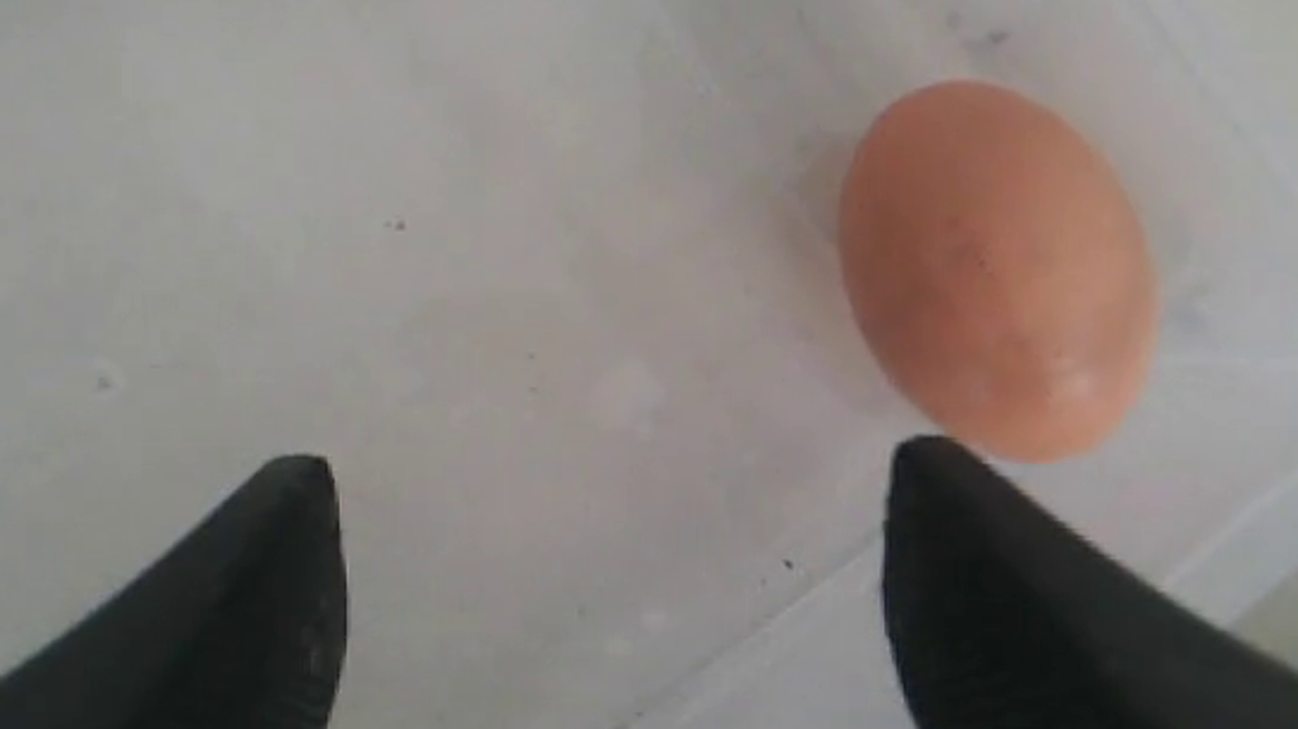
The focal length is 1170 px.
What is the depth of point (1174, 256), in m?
0.221
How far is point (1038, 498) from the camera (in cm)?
21.7
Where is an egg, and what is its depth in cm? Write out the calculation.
Location: (1000, 266)
Opposite edges: (933, 87), (1063, 457)
Size in the image = sqrt((1063 - 933)**2 + (457 - 87)**2) = 392 px
Physical size ~ 5.7 cm
Distance from the camera = focal length * physical size / size in the image = 1170 * 5.7 / 392 = 17.0 cm
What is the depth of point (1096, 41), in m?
0.223
